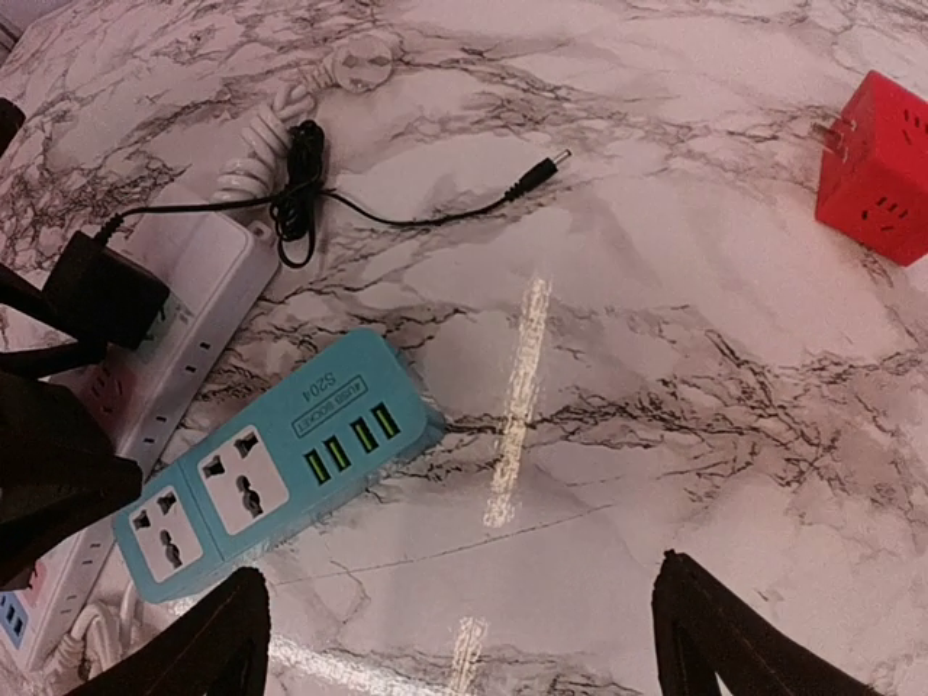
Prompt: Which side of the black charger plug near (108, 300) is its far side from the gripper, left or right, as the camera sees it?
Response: left

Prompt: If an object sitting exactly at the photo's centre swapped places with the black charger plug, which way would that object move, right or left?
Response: left

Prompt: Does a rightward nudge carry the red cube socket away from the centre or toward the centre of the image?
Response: away from the centre

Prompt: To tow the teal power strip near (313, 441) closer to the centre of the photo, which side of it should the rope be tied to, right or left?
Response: right

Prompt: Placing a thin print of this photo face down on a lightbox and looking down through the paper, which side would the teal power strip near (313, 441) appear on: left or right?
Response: right

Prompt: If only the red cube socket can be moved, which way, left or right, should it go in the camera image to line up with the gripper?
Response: left

